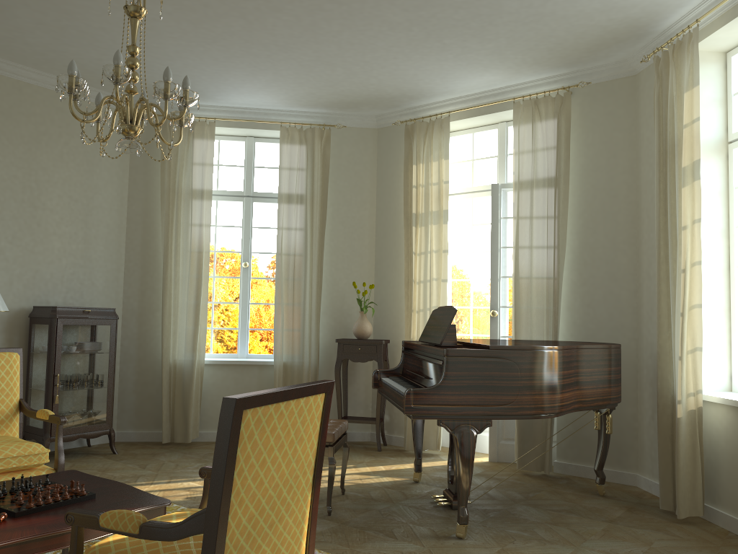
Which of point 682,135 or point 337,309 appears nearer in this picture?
point 682,135

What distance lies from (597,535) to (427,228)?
3.40 m

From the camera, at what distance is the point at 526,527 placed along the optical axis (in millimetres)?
4155

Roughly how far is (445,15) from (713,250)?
2641 mm

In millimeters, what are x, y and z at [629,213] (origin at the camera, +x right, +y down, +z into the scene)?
(2236, -541, 5486)

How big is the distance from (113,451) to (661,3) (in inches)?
234

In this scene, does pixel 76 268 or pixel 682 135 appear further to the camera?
pixel 76 268

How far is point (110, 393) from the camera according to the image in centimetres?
606

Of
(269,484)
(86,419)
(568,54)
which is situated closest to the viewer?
(269,484)

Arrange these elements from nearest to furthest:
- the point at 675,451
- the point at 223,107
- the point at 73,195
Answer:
1. the point at 675,451
2. the point at 73,195
3. the point at 223,107

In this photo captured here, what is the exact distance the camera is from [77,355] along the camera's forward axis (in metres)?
5.81

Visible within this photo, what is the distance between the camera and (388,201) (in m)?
7.08

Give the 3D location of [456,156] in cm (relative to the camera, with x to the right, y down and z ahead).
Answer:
(95, -131, 695)

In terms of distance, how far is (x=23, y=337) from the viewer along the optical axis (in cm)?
597

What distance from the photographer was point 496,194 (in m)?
6.27

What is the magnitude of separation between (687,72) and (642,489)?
10.6 feet

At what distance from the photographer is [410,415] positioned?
3.92m

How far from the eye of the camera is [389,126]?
7.15 m

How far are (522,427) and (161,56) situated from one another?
4579mm

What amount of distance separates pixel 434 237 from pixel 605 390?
2.48 m

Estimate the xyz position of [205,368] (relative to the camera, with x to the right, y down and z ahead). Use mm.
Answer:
(-1754, 983, 6836)

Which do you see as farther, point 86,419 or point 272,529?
point 86,419

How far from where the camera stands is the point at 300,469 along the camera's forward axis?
2.28 meters
